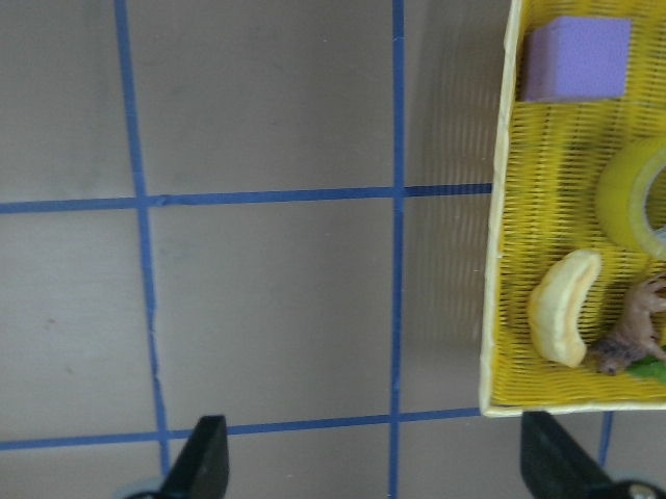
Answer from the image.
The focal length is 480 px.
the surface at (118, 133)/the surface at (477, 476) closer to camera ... The surface at (118, 133).
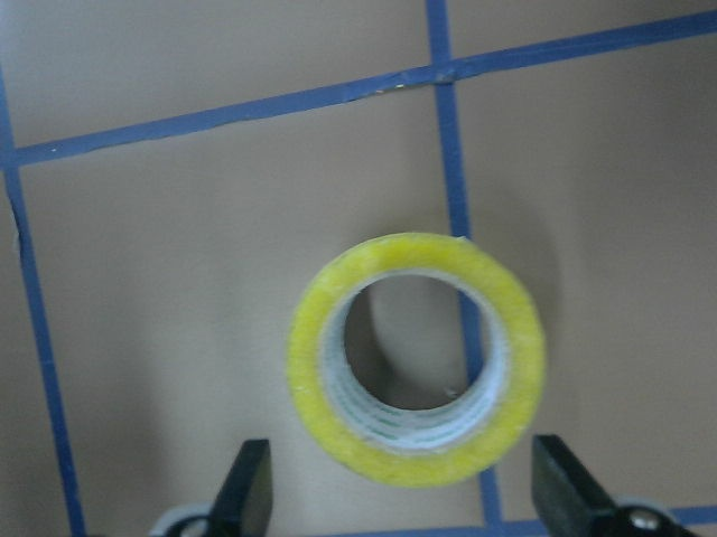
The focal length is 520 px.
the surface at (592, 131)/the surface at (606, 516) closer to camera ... The surface at (606, 516).
